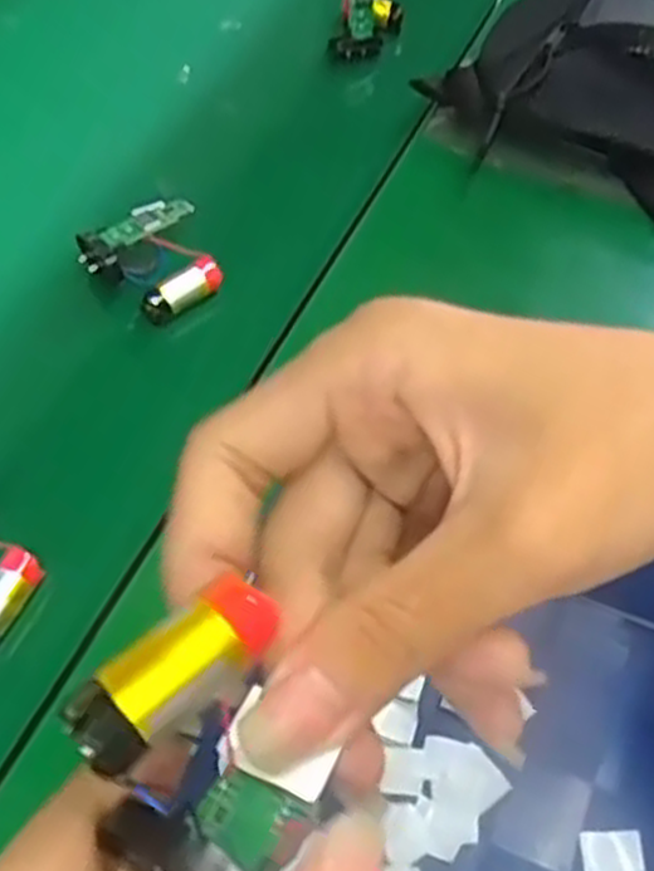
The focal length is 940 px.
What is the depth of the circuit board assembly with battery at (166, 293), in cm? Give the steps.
Edges: (80, 264), (195, 208)
Physical span ≈ 5.9 cm
Span in the image = sqrt((195 - 80)^2 + (264 - 208)^2) = 128 px
Distance from the camera = focal length * physical span / span in the image = 940 * 5.9 / 128 = 43.3 cm
